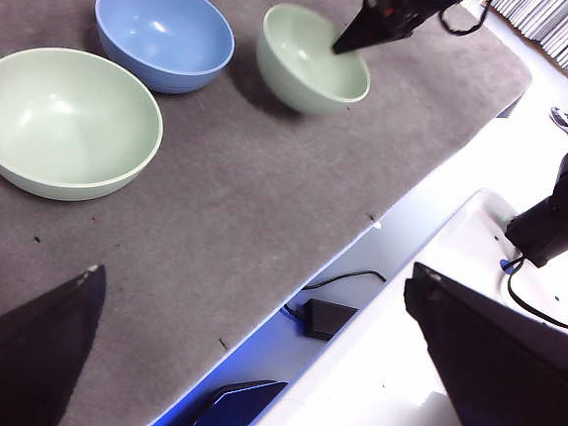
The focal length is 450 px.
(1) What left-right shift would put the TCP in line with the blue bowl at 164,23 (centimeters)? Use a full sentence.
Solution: Measured left/right from the fingertips, the blue bowl at 164,23 sits 10.5 cm left.
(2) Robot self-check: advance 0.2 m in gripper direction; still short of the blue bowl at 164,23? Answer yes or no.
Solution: Yes
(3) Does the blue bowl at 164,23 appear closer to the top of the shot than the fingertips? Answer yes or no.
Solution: Yes.
